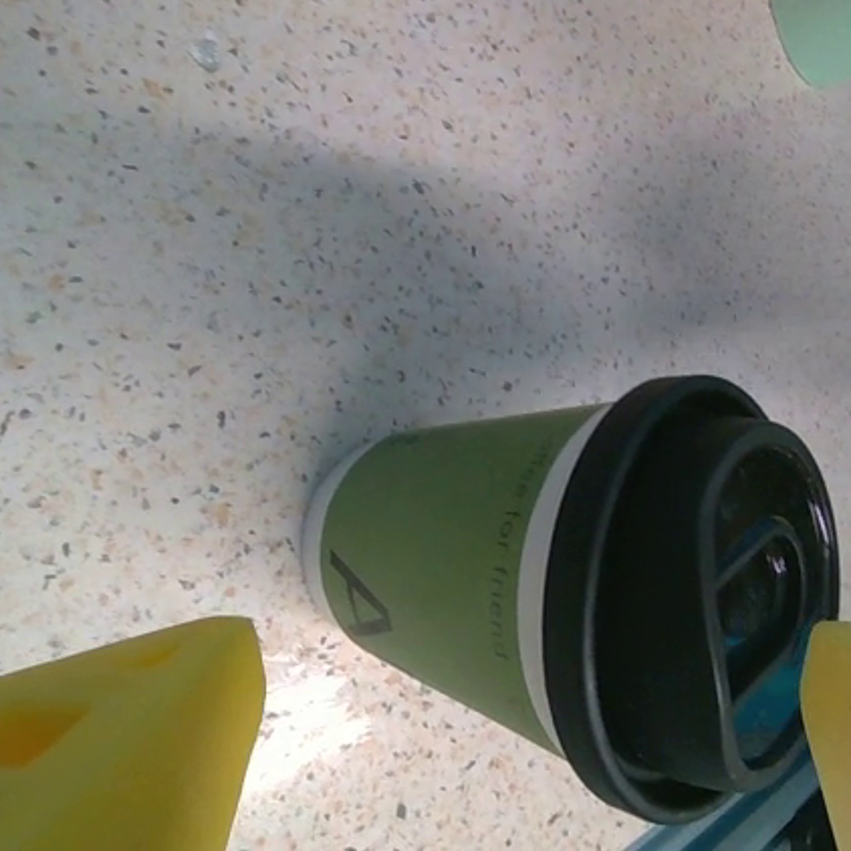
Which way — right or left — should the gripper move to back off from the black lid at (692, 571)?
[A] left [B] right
[A] left
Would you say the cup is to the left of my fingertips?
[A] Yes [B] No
[B] No
